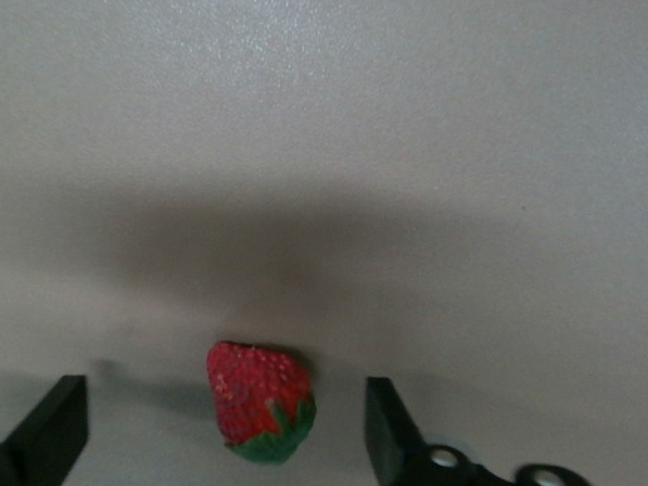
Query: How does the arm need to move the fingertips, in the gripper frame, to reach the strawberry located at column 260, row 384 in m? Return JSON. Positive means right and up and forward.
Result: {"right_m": 0.011, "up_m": 0.011, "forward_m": -0.021}
